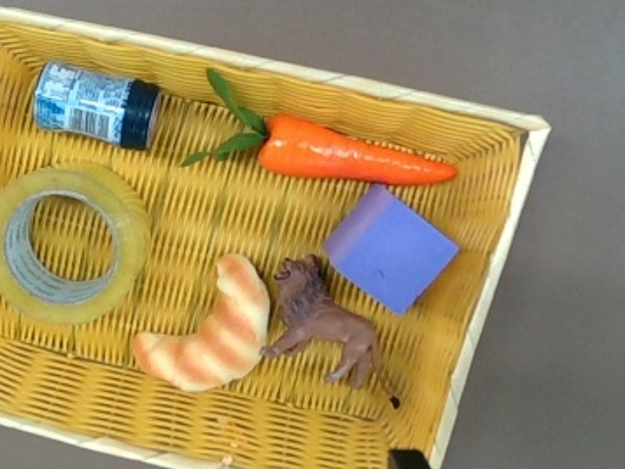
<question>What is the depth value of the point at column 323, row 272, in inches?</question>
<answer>20.4</answer>
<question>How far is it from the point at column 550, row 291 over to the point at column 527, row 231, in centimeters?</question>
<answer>5.1</answer>
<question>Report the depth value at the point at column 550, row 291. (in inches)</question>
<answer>21.5</answer>
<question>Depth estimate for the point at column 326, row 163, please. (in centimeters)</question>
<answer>47.2</answer>
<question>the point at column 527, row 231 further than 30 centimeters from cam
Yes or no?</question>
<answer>Yes.</answer>
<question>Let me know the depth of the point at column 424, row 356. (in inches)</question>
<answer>20.3</answer>
